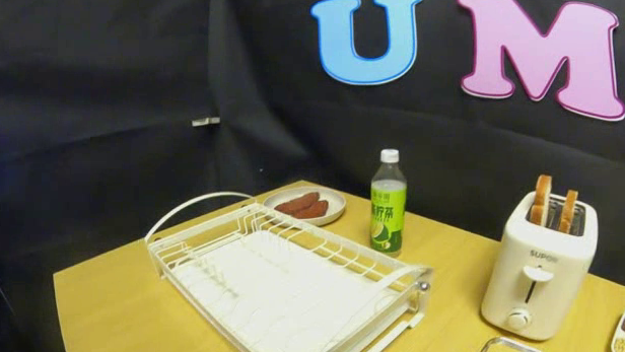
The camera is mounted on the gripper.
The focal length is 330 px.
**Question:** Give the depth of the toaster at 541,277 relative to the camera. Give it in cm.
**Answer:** Somewhere near 29 cm.

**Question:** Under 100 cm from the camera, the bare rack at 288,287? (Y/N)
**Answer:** Y

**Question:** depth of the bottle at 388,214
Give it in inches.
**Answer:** Around 21 in.

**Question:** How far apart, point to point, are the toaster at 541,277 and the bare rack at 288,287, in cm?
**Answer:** 35 cm

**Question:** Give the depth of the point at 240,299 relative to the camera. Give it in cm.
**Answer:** Depth: 44 cm.

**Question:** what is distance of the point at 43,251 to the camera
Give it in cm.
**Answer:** The point at 43,251 sits about 74 cm away.

